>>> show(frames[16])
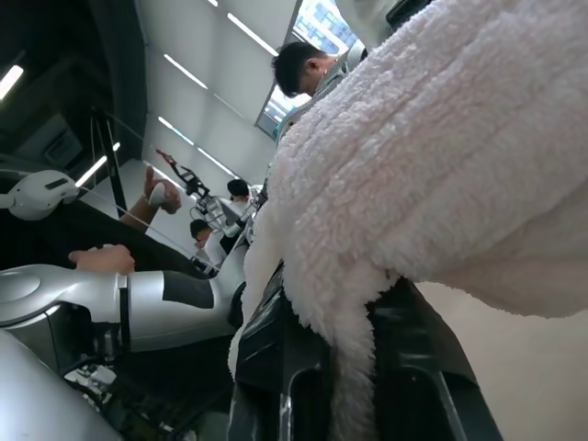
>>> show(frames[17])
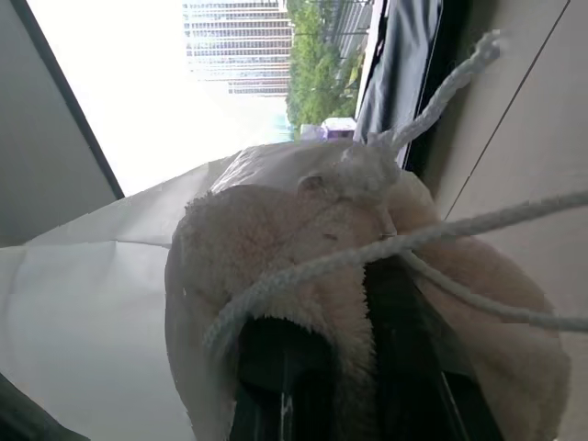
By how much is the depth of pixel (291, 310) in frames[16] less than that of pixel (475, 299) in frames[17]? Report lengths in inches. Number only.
0.8
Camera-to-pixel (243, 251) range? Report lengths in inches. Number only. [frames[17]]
2.8
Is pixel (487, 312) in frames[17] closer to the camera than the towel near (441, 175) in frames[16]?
Nope
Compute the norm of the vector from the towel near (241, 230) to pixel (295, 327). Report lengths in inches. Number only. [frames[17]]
0.9
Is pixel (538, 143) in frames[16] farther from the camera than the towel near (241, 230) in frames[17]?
Nope
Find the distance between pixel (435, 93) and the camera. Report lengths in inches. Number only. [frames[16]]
2.3
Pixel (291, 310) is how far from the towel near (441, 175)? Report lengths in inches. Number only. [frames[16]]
1.3
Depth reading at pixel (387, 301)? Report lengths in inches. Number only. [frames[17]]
2.5
